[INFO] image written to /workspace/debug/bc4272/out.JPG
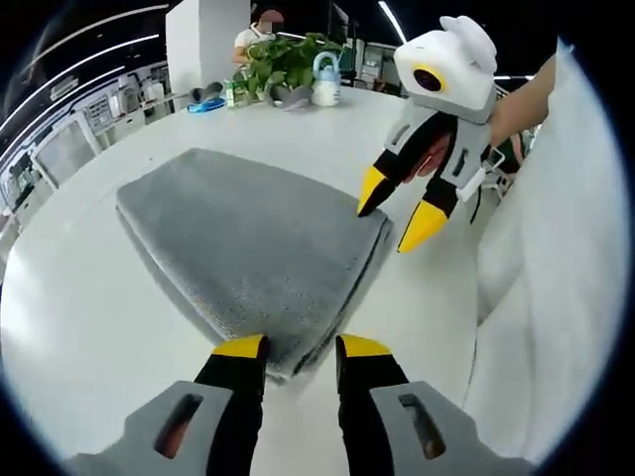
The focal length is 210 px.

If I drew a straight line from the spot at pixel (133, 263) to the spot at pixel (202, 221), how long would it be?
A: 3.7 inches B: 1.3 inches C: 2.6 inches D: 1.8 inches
A
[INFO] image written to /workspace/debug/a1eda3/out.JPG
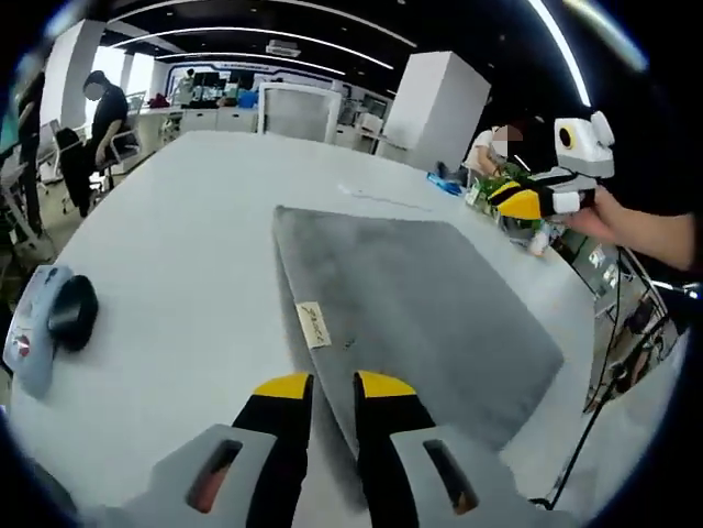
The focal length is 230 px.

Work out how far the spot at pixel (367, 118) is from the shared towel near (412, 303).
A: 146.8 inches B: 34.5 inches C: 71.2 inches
A
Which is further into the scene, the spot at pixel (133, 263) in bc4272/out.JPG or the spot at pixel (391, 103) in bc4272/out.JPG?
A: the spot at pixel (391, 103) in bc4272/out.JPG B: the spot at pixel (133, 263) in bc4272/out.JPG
A
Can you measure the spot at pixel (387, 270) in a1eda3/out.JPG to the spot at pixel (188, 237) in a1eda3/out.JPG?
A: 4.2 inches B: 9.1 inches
B
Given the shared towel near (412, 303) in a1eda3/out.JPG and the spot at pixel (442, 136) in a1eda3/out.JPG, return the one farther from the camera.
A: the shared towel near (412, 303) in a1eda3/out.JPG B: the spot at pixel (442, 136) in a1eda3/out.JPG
B
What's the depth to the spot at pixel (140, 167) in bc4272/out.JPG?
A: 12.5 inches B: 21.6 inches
A
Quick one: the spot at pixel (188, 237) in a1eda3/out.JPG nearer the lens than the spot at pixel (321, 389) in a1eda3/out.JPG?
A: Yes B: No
B
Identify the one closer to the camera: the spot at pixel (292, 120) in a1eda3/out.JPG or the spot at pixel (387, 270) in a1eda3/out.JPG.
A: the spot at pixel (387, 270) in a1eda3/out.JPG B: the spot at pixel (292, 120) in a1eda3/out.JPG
A
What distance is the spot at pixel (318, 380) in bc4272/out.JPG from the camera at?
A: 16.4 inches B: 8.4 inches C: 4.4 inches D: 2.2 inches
C
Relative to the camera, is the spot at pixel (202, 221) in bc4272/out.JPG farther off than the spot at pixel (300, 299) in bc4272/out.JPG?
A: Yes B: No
A
